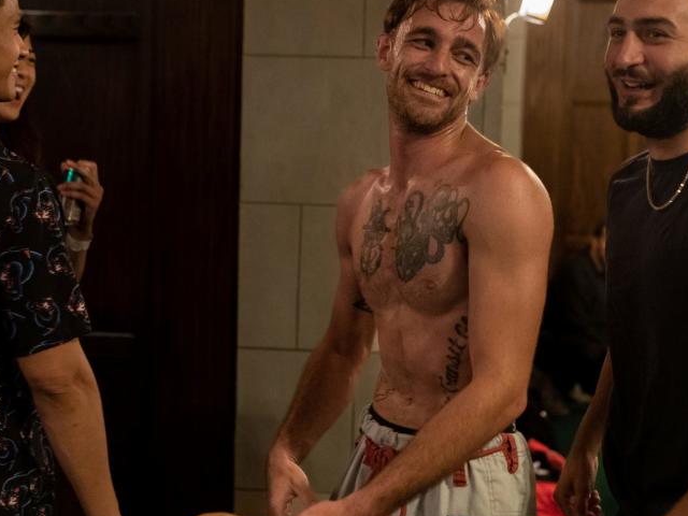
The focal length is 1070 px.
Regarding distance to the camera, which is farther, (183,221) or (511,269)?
(183,221)

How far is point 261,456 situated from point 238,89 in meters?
1.11

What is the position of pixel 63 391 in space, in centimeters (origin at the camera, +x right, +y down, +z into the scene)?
(-43, 21, 168)

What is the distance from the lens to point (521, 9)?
5.02m

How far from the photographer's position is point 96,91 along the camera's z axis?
324 centimetres

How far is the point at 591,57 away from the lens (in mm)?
8031

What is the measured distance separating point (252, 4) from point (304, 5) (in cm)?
15

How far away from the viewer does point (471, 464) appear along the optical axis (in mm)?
1800

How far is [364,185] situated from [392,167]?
114mm

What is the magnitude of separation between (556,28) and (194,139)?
5.44m

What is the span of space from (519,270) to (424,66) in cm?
43

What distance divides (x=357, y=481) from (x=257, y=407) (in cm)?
136

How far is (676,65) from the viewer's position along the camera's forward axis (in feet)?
5.44

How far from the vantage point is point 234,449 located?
3279mm

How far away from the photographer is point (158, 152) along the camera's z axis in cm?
320

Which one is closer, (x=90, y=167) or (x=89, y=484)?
(x=89, y=484)

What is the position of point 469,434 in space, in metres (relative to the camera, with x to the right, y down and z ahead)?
(0.19, 0.27, 1.64)

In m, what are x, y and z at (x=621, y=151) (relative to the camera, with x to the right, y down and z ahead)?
(2.11, -0.81, 8.00)

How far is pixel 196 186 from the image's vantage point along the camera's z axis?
10.5ft

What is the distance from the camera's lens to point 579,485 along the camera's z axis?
1.97 metres

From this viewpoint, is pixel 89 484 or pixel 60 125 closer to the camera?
pixel 89 484
